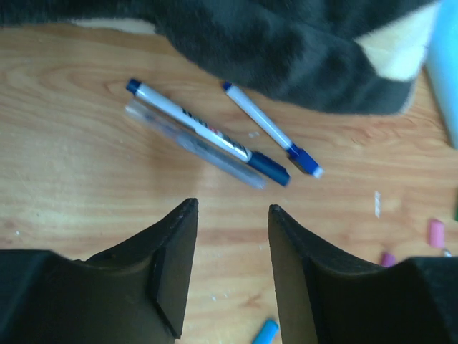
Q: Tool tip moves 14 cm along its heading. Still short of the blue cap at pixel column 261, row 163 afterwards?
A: No
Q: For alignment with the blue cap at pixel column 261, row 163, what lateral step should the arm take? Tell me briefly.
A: Roughly 2.1 cm right for the blue cap at pixel column 261, row 163.
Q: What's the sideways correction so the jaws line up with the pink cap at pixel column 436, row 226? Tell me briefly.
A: Should be 22.8 cm right.
